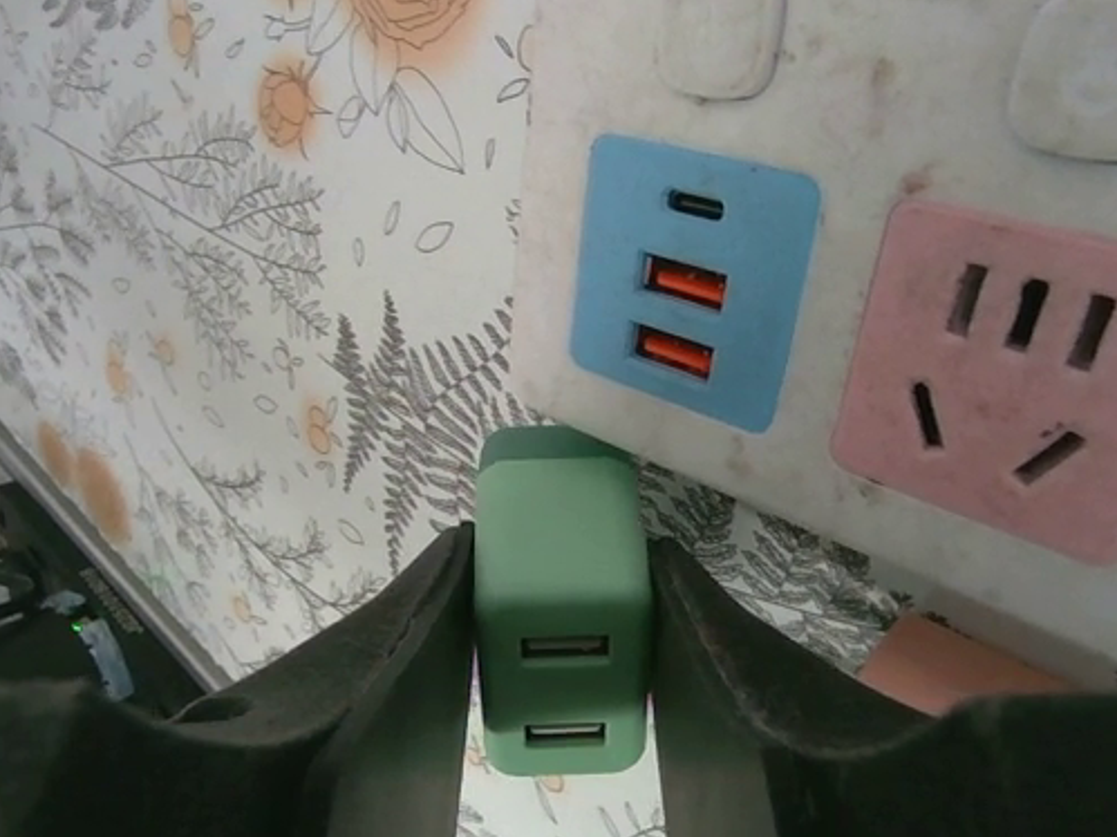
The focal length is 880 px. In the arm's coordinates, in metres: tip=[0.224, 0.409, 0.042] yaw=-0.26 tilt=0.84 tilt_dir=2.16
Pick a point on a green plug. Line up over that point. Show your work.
Green plug: at (562, 623)
Spot straight below the gripper: (657, 500)
Offset right in the picture: about 0.017 m (measured in the arm's xy plane; from this camera angle, the point appears left of the landing spot)
Offset up in the picture: about 0.001 m
Picture right, in the arm's axes = (cos(yaw), sin(yaw)) = (cos(-0.26), sin(-0.26)) = (0.966, -0.257)
Picture up, in the arm's axes = (-sin(yaw), cos(yaw)) = (0.257, 0.966)
Move = offset right * picture right + offset up * picture up = 0.017 * (0.966, -0.257) + 0.001 * (0.257, 0.966) = (0.017, -0.003) m
Goal = tip + move = (0.224, 0.409) + (0.017, -0.003) = (0.241, 0.406) m
Length of the move = sqrt(0.017^2 + (-0.003)^2) = 0.017 m
Lined up before the move (within 0.02 m)? 0.017 < 0.02, so yes
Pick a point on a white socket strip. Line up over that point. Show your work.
White socket strip: at (903, 108)
Spot straight below the gripper: (657, 500)
Offset right in the picture: about 0.051 m
Offset up in the picture: about 0.070 m
Picture right, in the arm's axes = (cos(yaw), sin(yaw)) = (cos(-0.26), sin(-0.26)) = (0.966, -0.257)
Picture up, in the arm's axes = (-sin(yaw), cos(yaw)) = (0.257, 0.966)
Move = offset right * picture right + offset up * picture up = 0.051 * (0.966, -0.257) + 0.070 * (0.257, 0.966) = (0.067, 0.055) m
Goal = tip + move = (0.224, 0.409) + (0.067, 0.055) = (0.291, 0.464) m
Length of the move = sqrt(0.067^2 + 0.055^2) = 0.087 m
Lined up before the move (within 0.02 m)? 0.087 >= 0.02, so no
